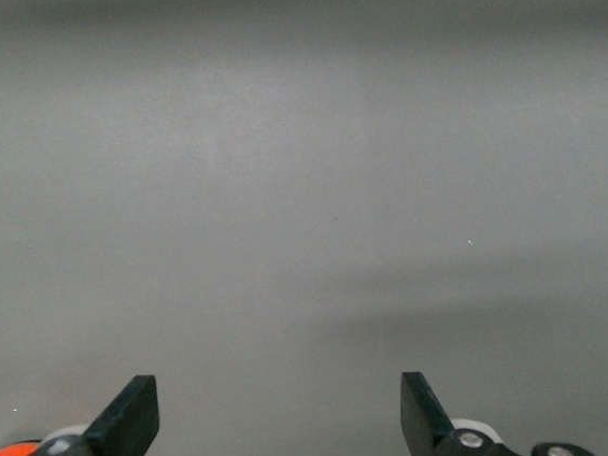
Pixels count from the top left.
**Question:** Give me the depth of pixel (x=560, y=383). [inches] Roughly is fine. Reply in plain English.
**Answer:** Pixel (x=560, y=383) lies at roughly 24 inches from the camera.

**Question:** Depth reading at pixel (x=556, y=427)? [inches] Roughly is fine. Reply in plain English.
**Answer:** From where the picture was taken, pixel (x=556, y=427) is about 24 inches away.

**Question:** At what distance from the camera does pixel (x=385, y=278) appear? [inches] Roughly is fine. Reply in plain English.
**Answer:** Pixel (x=385, y=278) lies at roughly 23 inches from the camera.

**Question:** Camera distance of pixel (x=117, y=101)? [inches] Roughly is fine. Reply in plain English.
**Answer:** Pixel (x=117, y=101) is at a depth of 22 inches.

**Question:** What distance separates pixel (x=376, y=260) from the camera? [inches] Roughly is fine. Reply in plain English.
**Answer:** The photo places pixel (x=376, y=260) at a depth of 23 inches.

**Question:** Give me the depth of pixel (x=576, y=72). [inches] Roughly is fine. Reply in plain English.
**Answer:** From the viewpoint of this photo, pixel (x=576, y=72) is 22 inches away.

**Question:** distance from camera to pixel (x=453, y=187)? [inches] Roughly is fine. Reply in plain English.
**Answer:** The camera is separated from pixel (x=453, y=187) by 23 inches.

